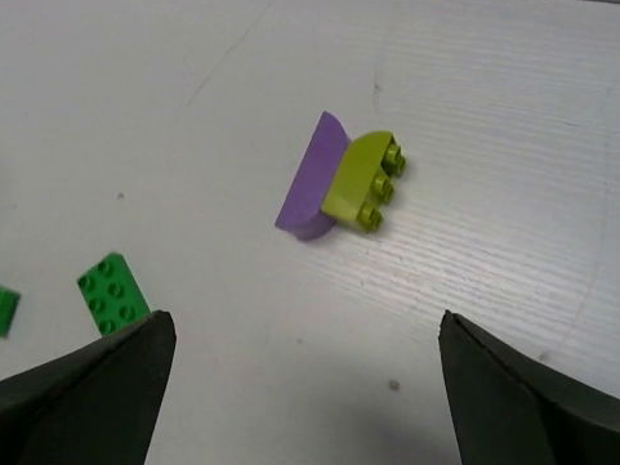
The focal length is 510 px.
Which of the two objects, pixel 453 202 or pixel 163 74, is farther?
pixel 163 74

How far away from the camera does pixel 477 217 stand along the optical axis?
10.02 inches

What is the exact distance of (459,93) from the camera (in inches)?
10.65

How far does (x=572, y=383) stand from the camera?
9.1 cm

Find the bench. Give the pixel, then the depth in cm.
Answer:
(560, 107), 25.2 cm

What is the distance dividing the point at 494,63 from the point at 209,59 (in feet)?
0.565

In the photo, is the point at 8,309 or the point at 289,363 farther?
the point at 8,309

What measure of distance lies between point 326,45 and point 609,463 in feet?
0.919

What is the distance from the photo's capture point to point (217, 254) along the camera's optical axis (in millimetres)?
299

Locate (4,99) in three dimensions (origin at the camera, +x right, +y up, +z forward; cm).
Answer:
(-22.3, 9.6, 38.1)

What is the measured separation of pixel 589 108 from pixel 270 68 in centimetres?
17.8

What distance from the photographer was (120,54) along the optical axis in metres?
0.353

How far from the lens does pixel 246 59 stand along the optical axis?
31.9 cm

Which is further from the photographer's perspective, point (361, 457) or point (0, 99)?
point (0, 99)

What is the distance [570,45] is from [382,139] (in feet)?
0.360

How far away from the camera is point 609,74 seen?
24.8 centimetres

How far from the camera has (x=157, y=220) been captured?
12.49 inches

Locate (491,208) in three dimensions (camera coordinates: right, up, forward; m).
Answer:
(0.092, 0.012, 0.253)
